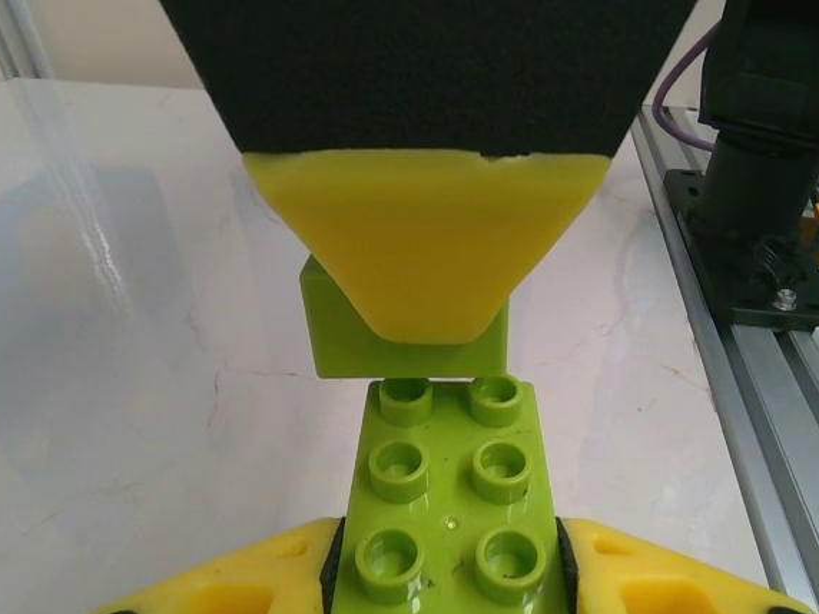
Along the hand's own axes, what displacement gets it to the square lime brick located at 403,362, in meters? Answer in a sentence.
The fingertips need to go 0.008 m left, 0.028 m up and 0.015 m forward.
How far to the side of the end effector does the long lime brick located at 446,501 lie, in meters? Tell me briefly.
Something like 0.001 m left.
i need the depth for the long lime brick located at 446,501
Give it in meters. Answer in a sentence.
It's 0.085 m away.
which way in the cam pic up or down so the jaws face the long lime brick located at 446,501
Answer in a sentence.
Go up.
